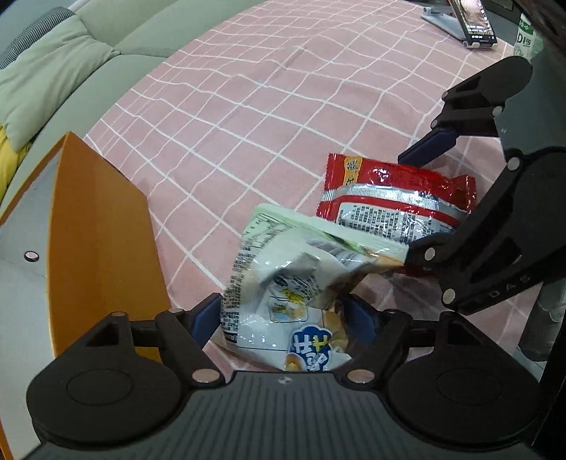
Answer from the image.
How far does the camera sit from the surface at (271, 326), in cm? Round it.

12 centimetres

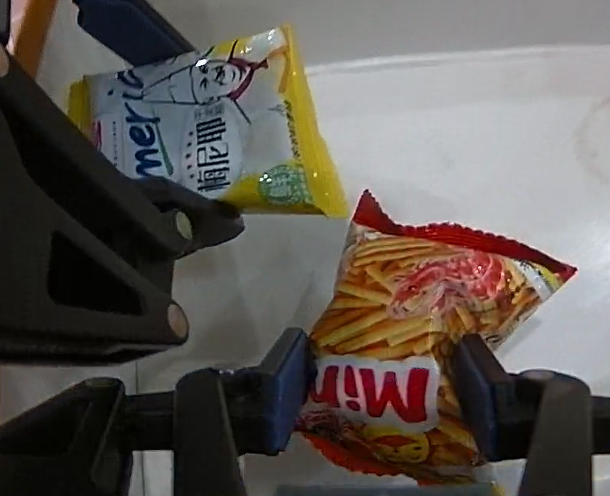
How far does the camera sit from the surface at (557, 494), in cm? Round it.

6 centimetres

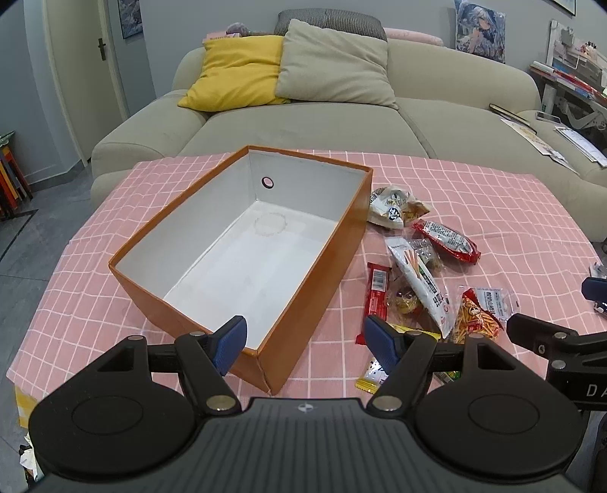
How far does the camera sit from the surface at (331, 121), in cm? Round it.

79 centimetres

